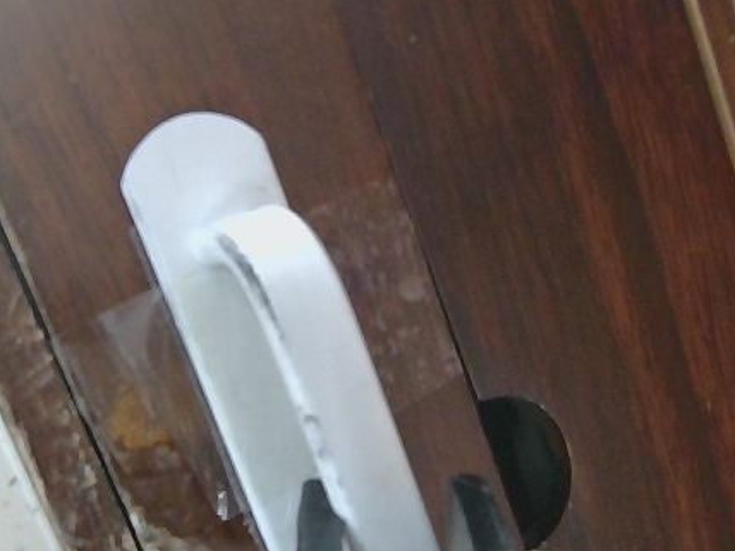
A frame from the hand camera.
In this image, the depth of the handle seen at (291, 339) is roughly 13 cm.
Straight-line distance, the handle seen at (291, 339) to the spot at pixel (236, 421): 3 cm.
Along the camera's viewing axis, the spot at pixel (526, 546) is 19 cm out.
